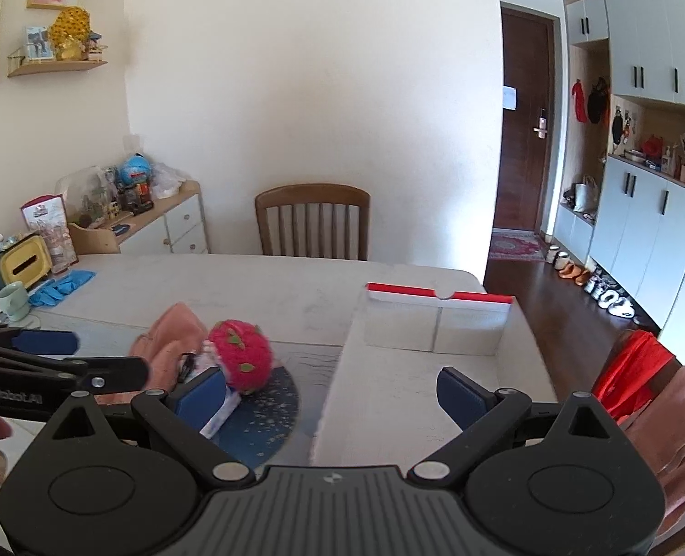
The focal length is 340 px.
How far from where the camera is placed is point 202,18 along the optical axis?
3.383 feet

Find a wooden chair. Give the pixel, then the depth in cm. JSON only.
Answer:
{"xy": [313, 222], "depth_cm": 136.2}

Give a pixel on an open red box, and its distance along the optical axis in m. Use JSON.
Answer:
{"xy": [426, 377], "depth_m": 0.437}

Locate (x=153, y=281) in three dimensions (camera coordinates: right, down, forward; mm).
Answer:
(-429, 4, 697)

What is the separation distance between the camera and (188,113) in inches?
48.67

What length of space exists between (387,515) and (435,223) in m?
1.43

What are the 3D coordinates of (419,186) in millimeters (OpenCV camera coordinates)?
(309, -371, 1324)

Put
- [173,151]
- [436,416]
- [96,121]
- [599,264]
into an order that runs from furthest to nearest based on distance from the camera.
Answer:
[599,264]
[173,151]
[96,121]
[436,416]

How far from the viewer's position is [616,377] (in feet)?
1.51

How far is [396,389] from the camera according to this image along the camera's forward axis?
419 mm

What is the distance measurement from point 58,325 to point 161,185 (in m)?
0.89

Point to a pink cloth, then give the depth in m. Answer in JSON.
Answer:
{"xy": [171, 336], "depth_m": 0.414}

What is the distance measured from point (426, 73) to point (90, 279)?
1306 mm

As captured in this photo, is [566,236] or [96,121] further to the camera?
[566,236]

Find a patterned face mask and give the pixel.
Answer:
[219, 419]

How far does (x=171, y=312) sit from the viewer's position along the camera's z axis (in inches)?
17.10

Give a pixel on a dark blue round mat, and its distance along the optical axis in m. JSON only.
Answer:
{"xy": [271, 419], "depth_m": 0.382}

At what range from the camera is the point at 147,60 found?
1.11 m

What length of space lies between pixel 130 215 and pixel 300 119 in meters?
0.75

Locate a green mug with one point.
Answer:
[13, 300]

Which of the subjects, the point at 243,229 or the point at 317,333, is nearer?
the point at 317,333

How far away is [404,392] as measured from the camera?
1.360 feet

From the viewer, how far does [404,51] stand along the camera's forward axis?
1.07 m
